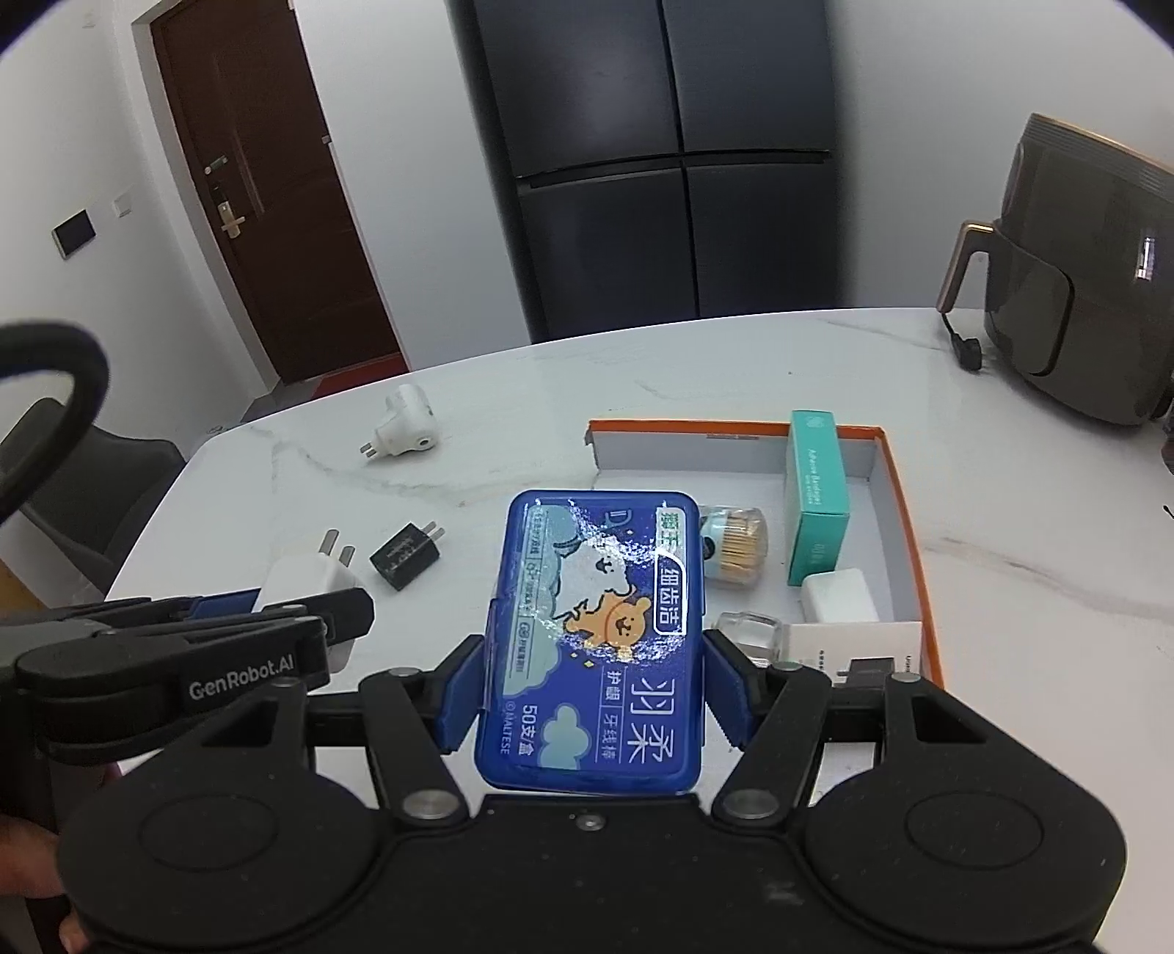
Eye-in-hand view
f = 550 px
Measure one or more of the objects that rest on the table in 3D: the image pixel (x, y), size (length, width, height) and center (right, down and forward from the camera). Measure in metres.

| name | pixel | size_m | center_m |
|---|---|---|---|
| black power adapter | [411, 551] | [0.061, 0.033, 0.022] | [-0.134, 0.059, 0.409] |

